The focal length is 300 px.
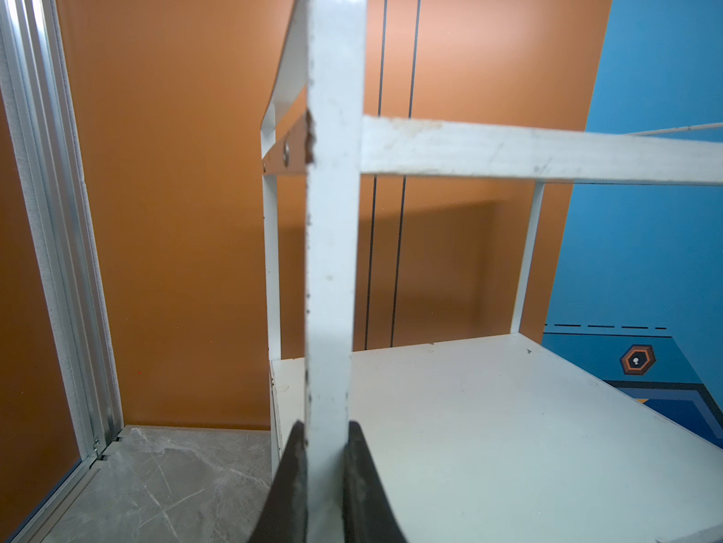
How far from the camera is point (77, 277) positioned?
1.117 ft

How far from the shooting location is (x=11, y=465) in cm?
29.2

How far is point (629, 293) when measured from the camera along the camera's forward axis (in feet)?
1.457

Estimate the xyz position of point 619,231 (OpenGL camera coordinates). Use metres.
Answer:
(0.316, 0.047, -0.420)

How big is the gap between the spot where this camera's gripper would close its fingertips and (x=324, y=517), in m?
0.017

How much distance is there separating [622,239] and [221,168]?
504mm

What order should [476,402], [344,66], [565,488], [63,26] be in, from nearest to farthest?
1. [344,66]
2. [565,488]
3. [476,402]
4. [63,26]

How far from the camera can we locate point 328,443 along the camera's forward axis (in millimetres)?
79

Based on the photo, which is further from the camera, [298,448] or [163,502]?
[163,502]

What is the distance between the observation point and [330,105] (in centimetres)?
6.1

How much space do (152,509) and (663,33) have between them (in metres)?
0.724

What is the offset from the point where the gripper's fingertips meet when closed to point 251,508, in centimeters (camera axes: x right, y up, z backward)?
(-10.8, -18.9, -22.6)

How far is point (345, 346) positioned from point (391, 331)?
36.0 centimetres

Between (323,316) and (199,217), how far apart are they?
1.181 ft

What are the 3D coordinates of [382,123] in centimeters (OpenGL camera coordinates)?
(0.4, 3.1, -6.8)

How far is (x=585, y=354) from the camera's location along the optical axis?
46.2 centimetres

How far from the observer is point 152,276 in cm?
37.6

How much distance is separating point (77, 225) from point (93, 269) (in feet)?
0.182

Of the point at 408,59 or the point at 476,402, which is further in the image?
the point at 408,59

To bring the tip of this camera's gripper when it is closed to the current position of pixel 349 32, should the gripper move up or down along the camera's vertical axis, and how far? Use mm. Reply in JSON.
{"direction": "up", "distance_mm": 93}

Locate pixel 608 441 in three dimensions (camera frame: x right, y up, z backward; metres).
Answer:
(0.165, -0.108, -0.232)

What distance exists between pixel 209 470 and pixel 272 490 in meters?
0.379

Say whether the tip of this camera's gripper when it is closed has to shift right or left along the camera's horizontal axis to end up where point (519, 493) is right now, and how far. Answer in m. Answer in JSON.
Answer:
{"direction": "right", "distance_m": 0.100}

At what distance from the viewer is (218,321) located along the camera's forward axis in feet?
1.311

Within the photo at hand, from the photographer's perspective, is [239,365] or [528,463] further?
[239,365]

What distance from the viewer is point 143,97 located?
32.2 centimetres

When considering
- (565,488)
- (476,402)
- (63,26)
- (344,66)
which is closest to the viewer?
(344,66)
